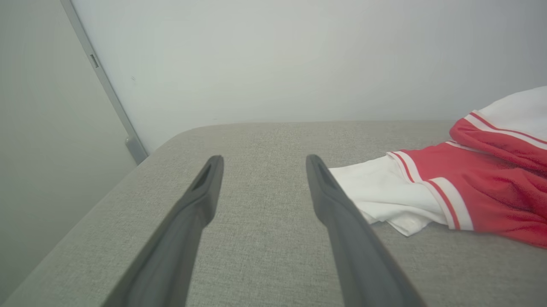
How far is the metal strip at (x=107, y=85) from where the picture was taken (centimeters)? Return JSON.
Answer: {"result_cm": 64.8}
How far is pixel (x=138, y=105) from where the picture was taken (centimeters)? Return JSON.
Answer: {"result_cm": 69.5}
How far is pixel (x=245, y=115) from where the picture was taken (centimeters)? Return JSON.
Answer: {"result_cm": 62.5}
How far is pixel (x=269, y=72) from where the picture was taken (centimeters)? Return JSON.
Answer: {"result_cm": 53.8}
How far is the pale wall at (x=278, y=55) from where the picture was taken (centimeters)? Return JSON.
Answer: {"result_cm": 51.1}
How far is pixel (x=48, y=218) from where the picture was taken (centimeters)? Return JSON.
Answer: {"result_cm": 49.3}
